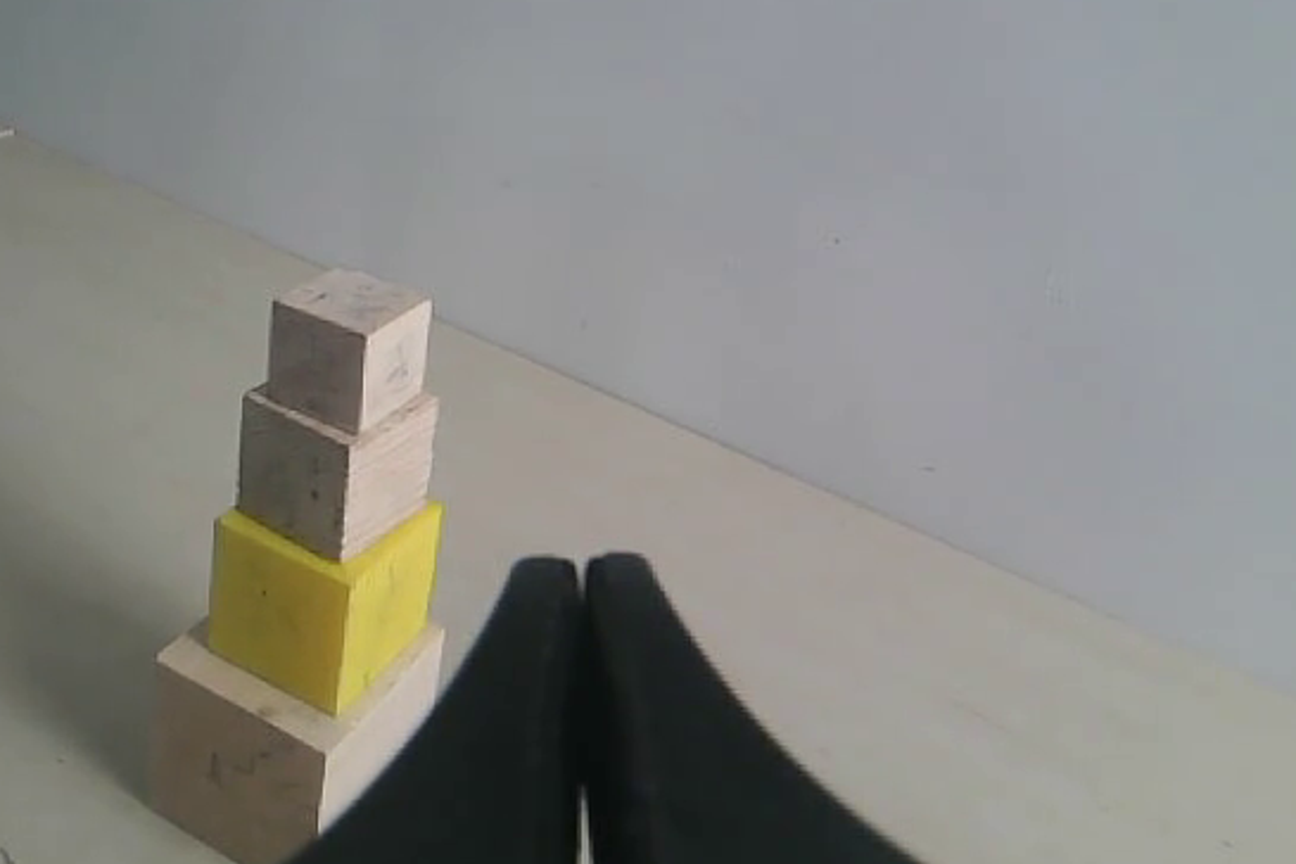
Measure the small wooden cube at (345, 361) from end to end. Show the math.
Physical size ≈ 5.7 cm
Edges: (338, 429), (356, 271)
Size in the image = √((356 - 338)² + (429 - 271)²) = 159 px
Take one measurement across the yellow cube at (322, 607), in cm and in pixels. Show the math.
Physical size ≈ 8.3 cm
Edges: (210, 607), (428, 607)
Size in the image = 428 - 210 = 218 px
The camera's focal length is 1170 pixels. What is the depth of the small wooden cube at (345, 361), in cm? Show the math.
Depth = focal length · physical size / size in the image = 1170 · 5.7 / 159 = 41.9 cm
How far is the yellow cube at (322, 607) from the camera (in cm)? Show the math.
Depth = focal length · physical size / size in the image = 1170 · 8.3 / 218 = 44.5 cm
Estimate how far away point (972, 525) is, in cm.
73.2
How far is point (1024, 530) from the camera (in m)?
0.716
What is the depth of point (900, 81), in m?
0.675
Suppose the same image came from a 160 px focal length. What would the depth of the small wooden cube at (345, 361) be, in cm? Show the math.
Depth = focal length · physical size / size in the image = 160 · 5.7 / 159 = 5.7 cm
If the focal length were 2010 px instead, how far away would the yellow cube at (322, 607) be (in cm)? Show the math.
Depth = focal length · physical size / size in the image = 2010 · 8.3 / 218 = 76.5 cm
